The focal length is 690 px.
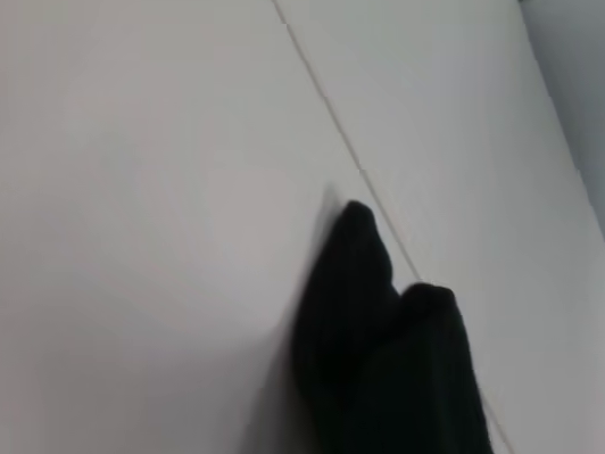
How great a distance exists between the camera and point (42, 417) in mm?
151

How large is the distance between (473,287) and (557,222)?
1.001 feet

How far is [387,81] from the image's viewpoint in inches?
15.40

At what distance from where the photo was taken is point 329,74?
0.33 meters

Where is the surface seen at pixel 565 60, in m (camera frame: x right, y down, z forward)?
(0.315, -0.199, 0.850)

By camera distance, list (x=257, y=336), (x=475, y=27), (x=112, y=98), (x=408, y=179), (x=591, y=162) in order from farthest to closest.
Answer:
(x=591, y=162) > (x=475, y=27) > (x=408, y=179) > (x=257, y=336) > (x=112, y=98)

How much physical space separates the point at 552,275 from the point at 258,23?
1.404ft

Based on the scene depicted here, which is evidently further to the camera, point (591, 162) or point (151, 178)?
point (591, 162)

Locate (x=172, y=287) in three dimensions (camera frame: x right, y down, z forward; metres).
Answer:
(-0.037, 0.017, 0.198)

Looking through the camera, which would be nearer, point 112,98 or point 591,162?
point 112,98

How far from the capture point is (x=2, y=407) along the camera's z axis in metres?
0.14

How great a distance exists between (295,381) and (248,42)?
0.13m

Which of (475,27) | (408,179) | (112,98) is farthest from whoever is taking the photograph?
(475,27)

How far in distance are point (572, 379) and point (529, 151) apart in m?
0.21

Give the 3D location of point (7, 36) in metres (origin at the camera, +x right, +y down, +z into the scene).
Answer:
(-0.072, -0.046, 0.168)

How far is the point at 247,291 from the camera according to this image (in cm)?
23.0

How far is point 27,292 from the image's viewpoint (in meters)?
0.16

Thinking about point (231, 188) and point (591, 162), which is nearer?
point (231, 188)

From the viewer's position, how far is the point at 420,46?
45.9 centimetres

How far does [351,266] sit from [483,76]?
35.9 cm

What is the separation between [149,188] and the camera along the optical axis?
0.656 ft

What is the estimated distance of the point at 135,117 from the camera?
202 millimetres

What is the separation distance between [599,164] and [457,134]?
0.50 meters
